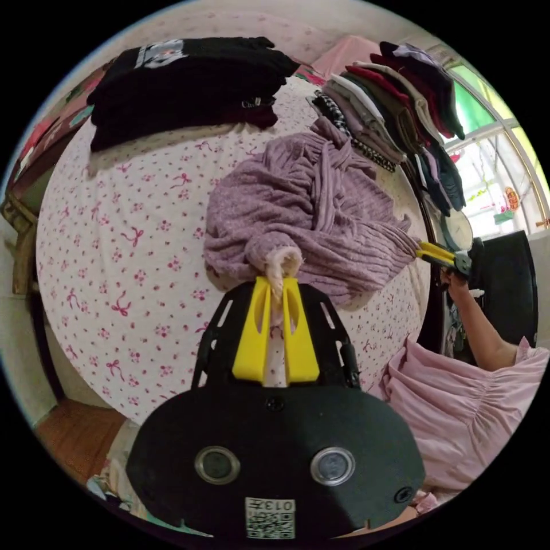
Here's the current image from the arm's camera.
Along the camera's viewing axis, the surface at (149, 193) is 167 mm out.
In the real scene, the surface at (168, 248) and the surface at (149, 193) are separated by 94 mm, point to point.
The range from the camera to the surface at (173, 195) is 182 mm.
